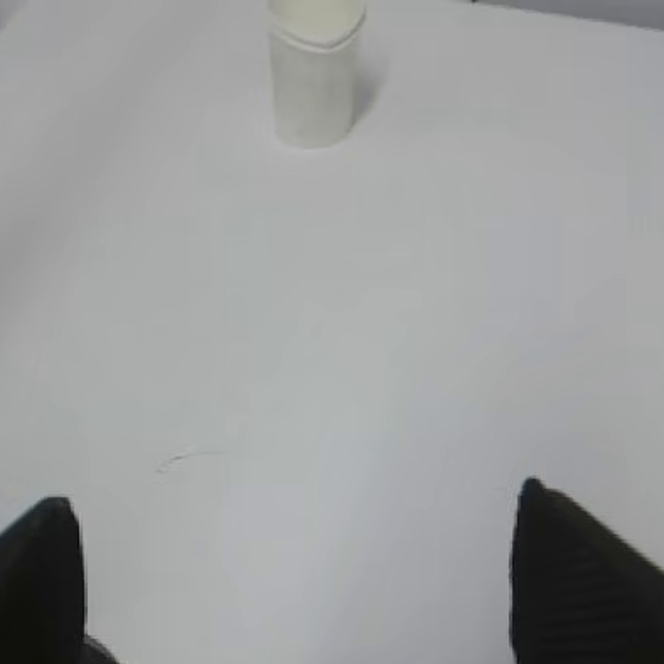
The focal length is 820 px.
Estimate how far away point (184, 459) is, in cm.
42.0
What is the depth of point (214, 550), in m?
0.39
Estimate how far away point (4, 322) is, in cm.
47.5
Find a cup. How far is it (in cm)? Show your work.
Location: (312, 32)
Edges: (273, 74), (356, 74)
Span in pixels = 356 − 273 = 83 px
True span ≈ 5.6 cm
Depth = focal length × true span / span in pixels = 820 × 5.6 / 83 = 55.3 cm
